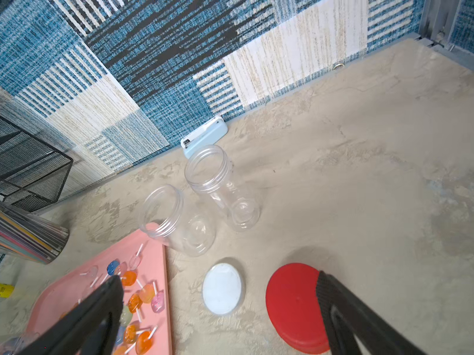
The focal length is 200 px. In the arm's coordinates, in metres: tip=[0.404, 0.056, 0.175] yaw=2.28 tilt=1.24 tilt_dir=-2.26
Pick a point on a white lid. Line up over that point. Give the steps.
White lid: pixel (222, 289)
Where the gripper would land: (286, 327)
Offset right in the image ≈ -0.075 m
Offset up in the image ≈ 0.042 m
Image right, in the arm's axes = (cos(yaw), sin(yaw)) = (cos(2.28), sin(2.28)) = (-0.651, 0.759)
Image up, in the arm's axes = (-sin(yaw), cos(yaw)) = (-0.759, -0.651)
Move = offset right × image right + offset up × image up = -0.075 × (-0.651, 0.759) + 0.042 × (-0.759, -0.651) = (0.017, -0.084) m
Target = tip + move = (0.404, 0.056) + (0.017, -0.084) = (0.421, -0.028) m
Length of the move = √(0.017² + (-0.084)²) = 0.086 m
Lined up to begin with (within 0.02 m)? 0.086 ≥ 0.02, so no
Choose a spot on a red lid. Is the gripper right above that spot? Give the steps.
Red lid: pixel (294, 303)
Where the gripper would land: (286, 327)
Offset right in the image ≈ 0.012 m
Offset up in the image ≈ 0.016 m
Image right, in the arm's axes = (cos(yaw), sin(yaw)) = (cos(2.28), sin(2.28)) = (-0.651, 0.759)
Image up, in the arm's axes = (-sin(yaw), cos(yaw)) = (-0.759, -0.651)
Move = offset right × image right + offset up × image up = 0.012 × (-0.651, 0.759) + 0.016 × (-0.759, -0.651) = (-0.020, -0.001) m
Target = tip + move = (0.404, 0.056) + (-0.020, -0.001) = (0.384, 0.055) m
Length of the move = √((-0.020)² + (-0.001)²) = 0.02002 m
Lined up (within 0.02 m)? 0.02002 ≥ 0.02, so no
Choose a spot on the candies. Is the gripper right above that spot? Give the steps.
Candies: pixel (128, 278)
Where the gripper would land: (286, 327)
Offset right in the image ≈ -0.244 m
Offset up in the image ≈ 0.074 m
Image right, in the arm's axes = (cos(yaw), sin(yaw)) = (cos(2.28), sin(2.28)) = (-0.651, 0.759)
Image up, in the arm's axes = (-sin(yaw), cos(yaw)) = (-0.759, -0.651)
Move = offset right × image right + offset up × image up = -0.244 × (-0.651, 0.759) + 0.074 × (-0.759, -0.651) = (0.103, -0.233) m
Target = tip + move = (0.404, 0.056) + (0.103, -0.233) = (0.507, -0.177) m
Length of the move = √(0.103² + (-0.233)²) = 0.255 m
Lined up (within 0.02 m)? 0.255 ≥ 0.02, so no
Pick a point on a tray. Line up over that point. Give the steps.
Tray: pixel (63, 295)
Where the gripper would land: (286, 327)
Offset right in the image ≈ -0.413 m
Offset up in the image ≈ 0.068 m
Image right, in the arm's axes = (cos(yaw), sin(yaw)) = (cos(2.28), sin(2.28)) = (-0.651, 0.759)
Image up, in the arm's axes = (-sin(yaw), cos(yaw)) = (-0.759, -0.651)
Move = offset right × image right + offset up × image up = -0.413 × (-0.651, 0.759) + 0.068 × (-0.759, -0.651) = (0.217, -0.358) m
Target = tip + move = (0.404, 0.056) + (0.217, -0.358) = (0.621, -0.302) m
Length of the move = √(0.217² + (-0.358)²) = 0.419 m
Lined up to begin with (within 0.02 m)? 0.419 ≥ 0.02, so no
